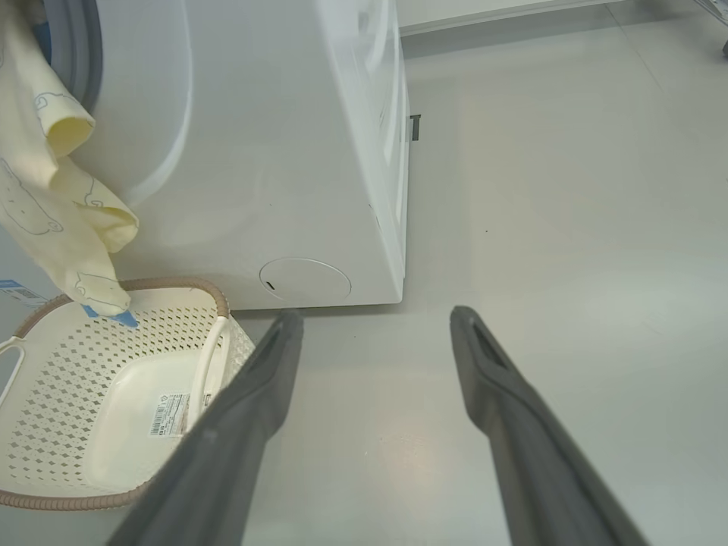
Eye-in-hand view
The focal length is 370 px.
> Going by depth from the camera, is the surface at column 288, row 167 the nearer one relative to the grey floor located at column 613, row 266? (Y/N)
Y.
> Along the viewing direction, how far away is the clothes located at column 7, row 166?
292 millimetres.
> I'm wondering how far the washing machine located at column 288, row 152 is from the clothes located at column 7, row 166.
226 millimetres.
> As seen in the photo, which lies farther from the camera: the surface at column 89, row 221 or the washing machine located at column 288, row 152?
The surface at column 89, row 221.
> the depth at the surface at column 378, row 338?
484 millimetres.
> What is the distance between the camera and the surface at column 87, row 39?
245 millimetres.
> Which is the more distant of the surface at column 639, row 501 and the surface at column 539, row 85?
The surface at column 539, row 85.
